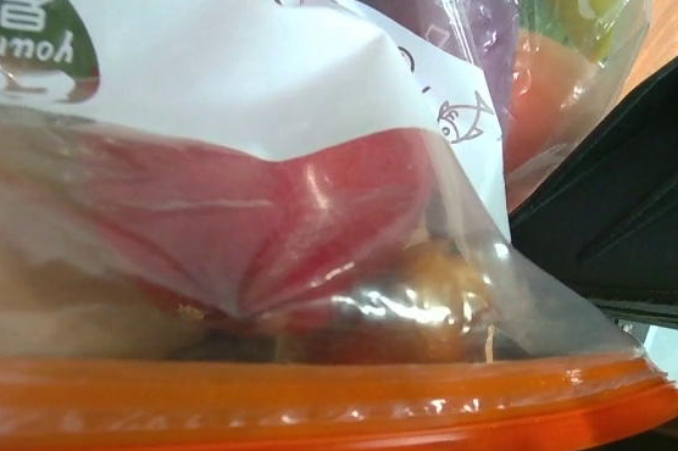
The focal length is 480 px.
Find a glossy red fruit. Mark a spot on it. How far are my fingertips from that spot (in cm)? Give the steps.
Where the fingertips would meet: at (380, 324), depth ≈ 14.9 cm
Glossy red fruit: at (233, 237), depth ≈ 8.8 cm
Forward = object depth − fingertip depth = 8.8 − 14.9 = -6.1 cm
Right of the fingertips ≈ -2.7 cm
Down from the fingertips ≈ -2.4 cm
Total distance = √(forward² + right² + down²) = √((-6.1)² + (-2.7)² + (-2.4)²) = 7.1 cm
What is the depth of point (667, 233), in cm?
11.4
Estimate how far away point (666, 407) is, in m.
0.073
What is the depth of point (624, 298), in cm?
11.7
